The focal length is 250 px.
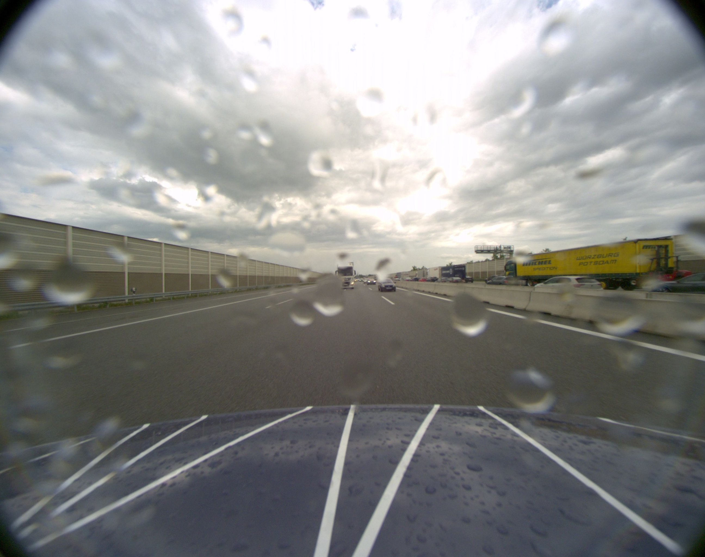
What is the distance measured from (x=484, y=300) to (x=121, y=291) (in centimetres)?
2686

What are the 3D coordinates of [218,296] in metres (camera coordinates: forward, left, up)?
(28.42, 15.49, -1.71)

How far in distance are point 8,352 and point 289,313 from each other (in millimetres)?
8119

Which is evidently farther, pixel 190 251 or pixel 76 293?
pixel 190 251

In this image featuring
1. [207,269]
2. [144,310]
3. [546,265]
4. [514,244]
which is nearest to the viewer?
[144,310]

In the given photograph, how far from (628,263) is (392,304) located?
64.1 ft

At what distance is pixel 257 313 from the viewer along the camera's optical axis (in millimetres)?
12789

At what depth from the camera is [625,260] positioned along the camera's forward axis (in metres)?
19.2

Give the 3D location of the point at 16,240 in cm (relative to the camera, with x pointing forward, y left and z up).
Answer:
(1406, 1915, 235)

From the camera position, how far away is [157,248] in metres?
24.1

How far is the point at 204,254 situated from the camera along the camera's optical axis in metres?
31.6

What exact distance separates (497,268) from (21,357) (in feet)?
247

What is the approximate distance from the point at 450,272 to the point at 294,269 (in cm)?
4760

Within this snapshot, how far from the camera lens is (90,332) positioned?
28.9 ft

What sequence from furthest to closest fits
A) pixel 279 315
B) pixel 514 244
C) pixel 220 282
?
pixel 514 244 → pixel 220 282 → pixel 279 315

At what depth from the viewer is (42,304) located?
1374 centimetres

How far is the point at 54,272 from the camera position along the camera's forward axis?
15.7 m

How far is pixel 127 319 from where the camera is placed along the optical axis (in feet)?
39.4

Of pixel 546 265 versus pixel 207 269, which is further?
pixel 207 269

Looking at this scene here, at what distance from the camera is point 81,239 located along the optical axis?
17.4m

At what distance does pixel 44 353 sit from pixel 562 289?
68.1 ft

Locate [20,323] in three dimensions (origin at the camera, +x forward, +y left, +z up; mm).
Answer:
(11792, 15860, -2011)
